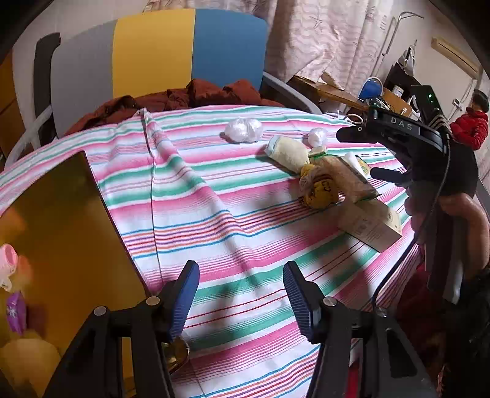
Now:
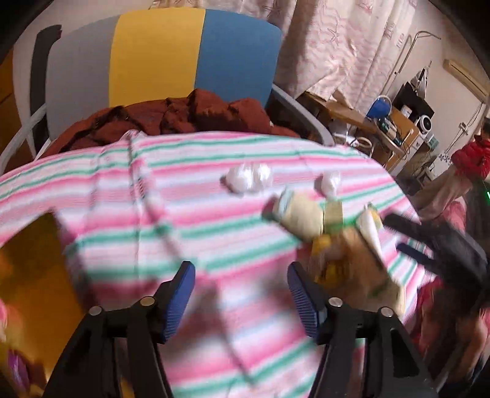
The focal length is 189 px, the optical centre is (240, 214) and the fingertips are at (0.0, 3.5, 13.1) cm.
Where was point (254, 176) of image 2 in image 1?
[247, 129]
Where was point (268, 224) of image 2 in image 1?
[261, 161]
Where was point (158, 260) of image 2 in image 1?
[170, 184]
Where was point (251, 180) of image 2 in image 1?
[245, 132]
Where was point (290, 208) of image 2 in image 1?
[279, 146]
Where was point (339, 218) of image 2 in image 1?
[322, 151]
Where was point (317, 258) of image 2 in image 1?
[305, 179]
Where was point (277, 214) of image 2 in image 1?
[268, 152]
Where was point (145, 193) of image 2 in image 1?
[159, 142]
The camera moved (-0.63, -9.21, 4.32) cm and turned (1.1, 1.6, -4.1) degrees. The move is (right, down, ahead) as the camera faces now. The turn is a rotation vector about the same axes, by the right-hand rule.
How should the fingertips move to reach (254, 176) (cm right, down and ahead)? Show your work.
In image 1: (247, 129)
Lens distortion: too large to triangulate
Estimated depth ≈ 27.3 cm
Right of the camera = (x - centre x) · depth / focal length = (254 - 240) · 27.3 / 189 = 2.0 cm
Down from the camera = (y - centre y) · depth / focal length = (176 - 214) · 27.3 / 189 = -5.5 cm
From the fingertips = (right, down, depth) - fingertips = (2.0, -5.5, 27.3) - (0.0, 3.5, 13.1) = (2.0, -9.0, 14.2) cm
Between the fingers? no
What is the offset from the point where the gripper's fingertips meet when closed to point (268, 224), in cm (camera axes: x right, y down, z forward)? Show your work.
In image 1: (261, 161)
Lens distortion: small
Corrected for the turn = (261, 161) rotated by (-1.1, -1.6, 4.1) degrees = (259, 166)
Shift in y = 166 - 224 = -58 px
Pixels from centre = 166 - 214 = -48 px
Depth = (focal length · move down - pixels from centre · move ahead) / shift = (189 · (-9.21) - (-48) · 4.32) / (-58) = (-1740.69 - (-207.36)) / (-58) = -1533.33 / (-58) = 26.4 cm
Right of the camera = (x - centre x) · depth / focal length = (268 - 240) · 26.4 / 189 = 3.9 cm
Down from the camera = (y - centre y) · depth / focal length = (224 - 214) · 26.4 / 189 = 1.4 cm
From the fingertips = (right, down, depth) - fingertips = (3.9, 1.4, 26.4) - (0.0, 3.5, 13.1) = (3.9, -2.1, 13.3) cm
Between the fingers? no
